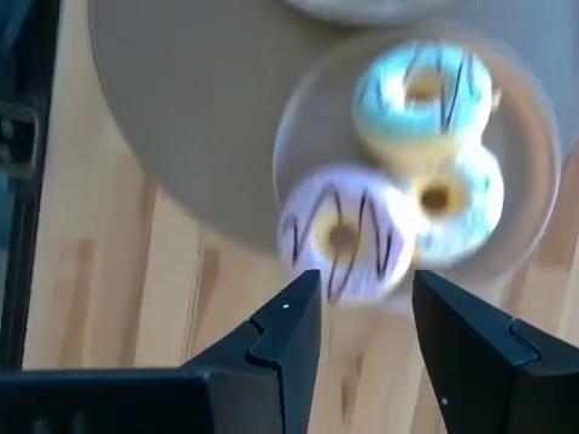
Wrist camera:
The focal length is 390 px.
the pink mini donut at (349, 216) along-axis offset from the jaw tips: 5 inches.
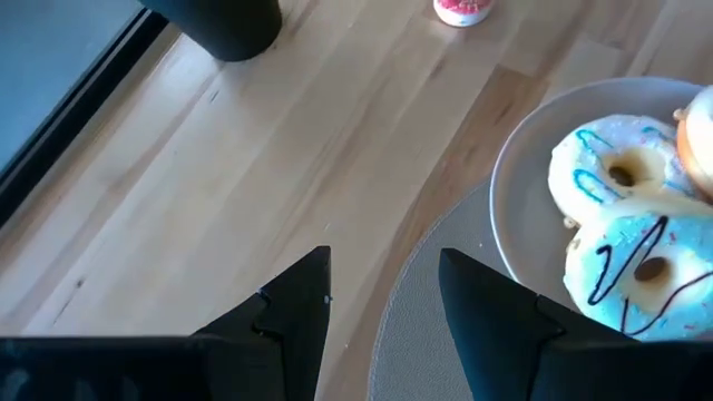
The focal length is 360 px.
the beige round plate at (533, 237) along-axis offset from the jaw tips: 5 inches.
